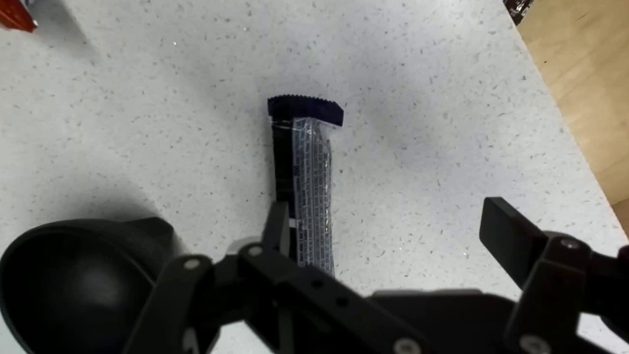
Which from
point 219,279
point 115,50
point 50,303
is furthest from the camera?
point 50,303

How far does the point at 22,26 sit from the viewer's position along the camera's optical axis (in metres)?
0.179

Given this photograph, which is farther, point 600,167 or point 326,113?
point 600,167

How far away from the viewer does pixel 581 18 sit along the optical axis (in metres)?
0.320

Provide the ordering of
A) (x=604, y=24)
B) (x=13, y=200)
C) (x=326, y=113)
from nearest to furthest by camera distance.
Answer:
1. (x=326, y=113)
2. (x=13, y=200)
3. (x=604, y=24)

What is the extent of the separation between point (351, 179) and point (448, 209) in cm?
6.6

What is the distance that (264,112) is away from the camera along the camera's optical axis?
232mm

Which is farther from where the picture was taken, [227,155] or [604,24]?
[604,24]

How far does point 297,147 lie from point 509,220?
0.399 ft

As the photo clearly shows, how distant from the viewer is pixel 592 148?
350 mm

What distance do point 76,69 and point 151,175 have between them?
86 mm

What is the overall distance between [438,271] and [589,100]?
23.9 centimetres

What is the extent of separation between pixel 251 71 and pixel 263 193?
0.269 feet

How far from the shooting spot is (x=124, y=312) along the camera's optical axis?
0.910 feet

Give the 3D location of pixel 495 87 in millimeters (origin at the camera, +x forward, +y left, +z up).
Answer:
(207, -102, 49)

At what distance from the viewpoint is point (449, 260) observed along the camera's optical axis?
0.242m

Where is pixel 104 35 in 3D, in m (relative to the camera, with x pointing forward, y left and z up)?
(0.234, 0.139, 0.090)

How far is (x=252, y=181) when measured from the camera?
0.247 m

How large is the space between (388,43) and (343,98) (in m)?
0.041

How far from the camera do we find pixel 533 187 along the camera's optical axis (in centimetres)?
22.0

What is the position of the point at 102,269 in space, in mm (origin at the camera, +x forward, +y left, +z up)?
(269, 162, -72)

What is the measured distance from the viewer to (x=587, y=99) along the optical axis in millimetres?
338
